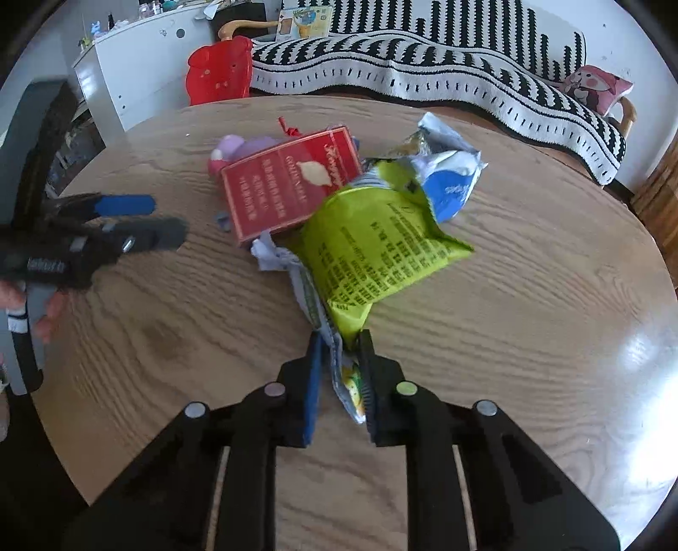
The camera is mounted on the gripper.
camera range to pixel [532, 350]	4.7 inches
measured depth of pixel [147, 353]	5.0 inches
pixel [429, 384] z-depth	4.6 inches
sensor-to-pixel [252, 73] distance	28.0 inches
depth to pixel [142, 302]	5.8 inches
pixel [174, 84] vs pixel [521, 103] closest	pixel [521, 103]
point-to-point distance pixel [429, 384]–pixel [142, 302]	7.6 inches
